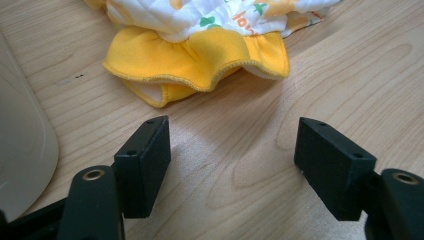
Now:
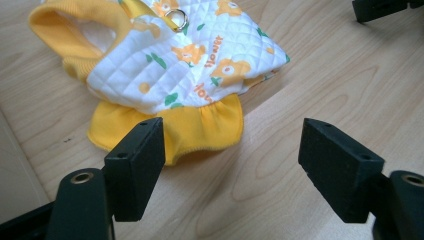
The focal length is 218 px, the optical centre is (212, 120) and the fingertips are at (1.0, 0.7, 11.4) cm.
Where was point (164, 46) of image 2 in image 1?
out of view
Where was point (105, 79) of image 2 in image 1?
out of view
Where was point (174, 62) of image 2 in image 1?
out of view
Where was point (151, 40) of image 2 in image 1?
out of view
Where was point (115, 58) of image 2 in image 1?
out of view
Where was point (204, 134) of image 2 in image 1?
[249, 56]
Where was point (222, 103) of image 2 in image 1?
[265, 39]
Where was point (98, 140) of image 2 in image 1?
[116, 68]
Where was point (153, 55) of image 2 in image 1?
out of view
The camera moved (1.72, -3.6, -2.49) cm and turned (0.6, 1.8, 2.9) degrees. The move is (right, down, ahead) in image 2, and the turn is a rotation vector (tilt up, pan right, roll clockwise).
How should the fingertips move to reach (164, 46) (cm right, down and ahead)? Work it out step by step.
Same point in image 1: out of view, so can't triangulate
Depth ≈ 16.5 cm
Right of the camera = (x - centre x) * depth / focal length = (164 - 212) * 16.5 / 218 = -3.6 cm
Down from the camera = (y - centre y) * depth / focal length = (46 - 120) * 16.5 / 218 = -5.6 cm
Offset = (right, down, depth) - fingertips = (-3.6, -5.6, 16.5) - (1.0, 0.7, 11.4) = (-4.6, -6.3, 5.1) cm
Between the fingers? no
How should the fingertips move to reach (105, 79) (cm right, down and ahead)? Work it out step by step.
Same point in image 1: out of view, so can't triangulate
Depth ≈ 12.9 cm
Right of the camera = (x - centre x) * depth / focal length = (105 - 212) * 12.9 / 218 = -6.3 cm
Down from the camera = (y - centre y) * depth / focal length = (79 - 120) * 12.9 / 218 = -2.4 cm
Offset = (right, down, depth) - fingertips = (-6.3, -2.4, 12.9) - (1.0, 0.7, 11.4) = (-7.3, -3.1, 1.5) cm
Between the fingers? no
